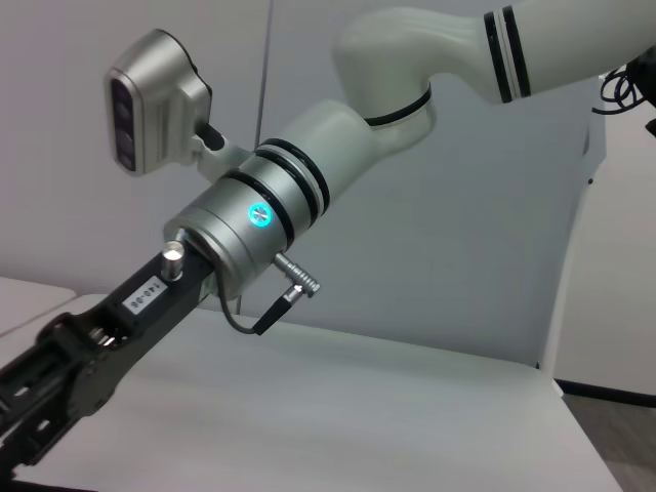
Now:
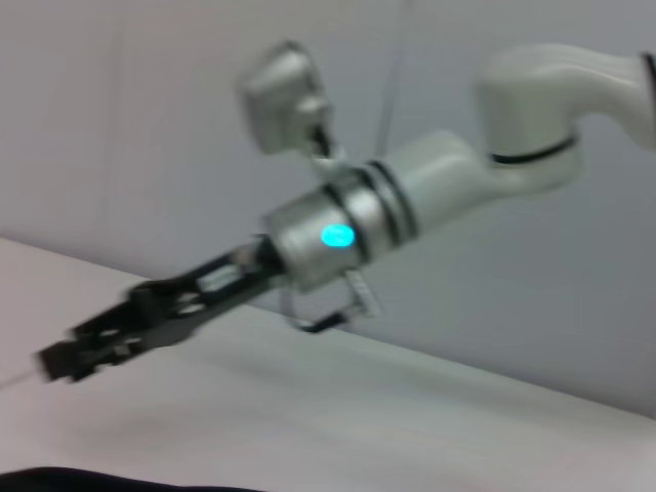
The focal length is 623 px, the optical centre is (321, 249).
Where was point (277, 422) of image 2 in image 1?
[169, 422]
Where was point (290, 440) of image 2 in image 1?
[183, 438]
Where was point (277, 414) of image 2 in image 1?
[169, 413]
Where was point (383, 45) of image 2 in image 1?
[254, 19]
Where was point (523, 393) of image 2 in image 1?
[418, 357]
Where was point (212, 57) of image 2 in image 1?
[71, 38]
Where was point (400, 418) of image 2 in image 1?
[298, 400]
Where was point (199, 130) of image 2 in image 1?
[65, 118]
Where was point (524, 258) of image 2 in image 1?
[410, 227]
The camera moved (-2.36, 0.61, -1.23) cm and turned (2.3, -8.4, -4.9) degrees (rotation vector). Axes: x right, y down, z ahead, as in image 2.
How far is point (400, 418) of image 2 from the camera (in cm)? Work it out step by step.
Same point in image 1: (298, 400)
Lens distortion: small
Without the rotation = (298, 400) rotated by (-2.3, 8.4, 4.9) degrees = (376, 429)
Shift in x = 376 - 400 = -24 px
Pixels from centre = 376 - 321 = 55 px
Depth = (focal length × move right - pixels from centre × move ahead) / shift = (623 × (-2.36) - 55 × (-1.23)) / (-24) = (-1470.28 - (-67.65)) / (-24) = -1402.63 / (-24) = 58.4 cm
